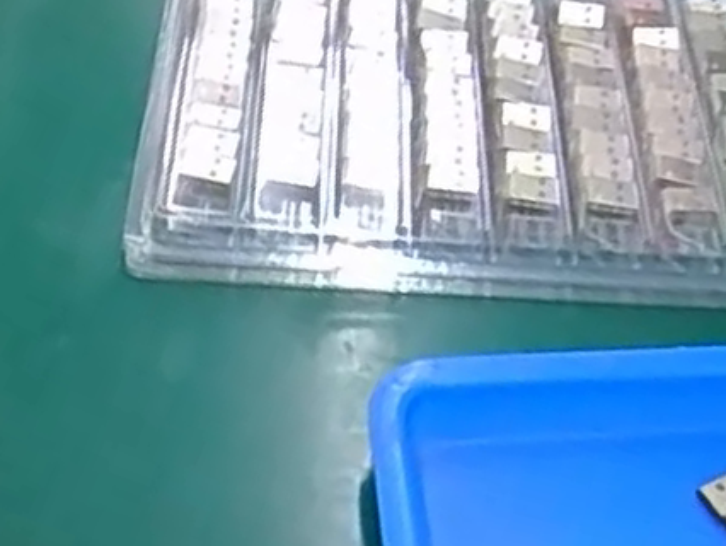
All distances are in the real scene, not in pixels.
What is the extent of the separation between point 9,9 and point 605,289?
0.901 ft

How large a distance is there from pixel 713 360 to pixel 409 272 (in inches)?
4.13

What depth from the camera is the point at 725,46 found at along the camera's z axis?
47.0 cm

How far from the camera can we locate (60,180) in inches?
17.07

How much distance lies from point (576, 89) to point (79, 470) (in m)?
0.228

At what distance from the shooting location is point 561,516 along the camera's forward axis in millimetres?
349

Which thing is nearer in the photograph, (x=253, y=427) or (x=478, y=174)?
(x=253, y=427)

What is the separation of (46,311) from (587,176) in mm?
190

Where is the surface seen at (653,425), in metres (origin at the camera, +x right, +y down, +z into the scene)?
(0.090, 0.047, 0.362)

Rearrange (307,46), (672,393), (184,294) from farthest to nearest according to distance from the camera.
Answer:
(307,46) > (184,294) > (672,393)

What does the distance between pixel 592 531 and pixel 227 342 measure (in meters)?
0.131

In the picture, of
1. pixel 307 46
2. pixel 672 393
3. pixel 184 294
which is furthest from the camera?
pixel 307 46

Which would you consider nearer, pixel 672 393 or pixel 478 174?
pixel 672 393

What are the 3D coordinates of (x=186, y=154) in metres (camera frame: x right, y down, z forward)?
(-0.061, -0.041, 0.421)

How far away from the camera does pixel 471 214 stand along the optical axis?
41.1 centimetres

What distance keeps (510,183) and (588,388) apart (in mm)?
94

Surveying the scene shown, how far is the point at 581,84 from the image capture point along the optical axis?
17.83 inches

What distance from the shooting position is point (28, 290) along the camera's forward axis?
15.63 inches

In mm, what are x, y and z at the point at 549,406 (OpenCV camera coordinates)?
(57, 41, 358)

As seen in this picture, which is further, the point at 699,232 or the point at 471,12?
the point at 471,12

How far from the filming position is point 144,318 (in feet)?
1.285

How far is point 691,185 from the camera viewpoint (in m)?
0.421

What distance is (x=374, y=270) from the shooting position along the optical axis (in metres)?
0.403
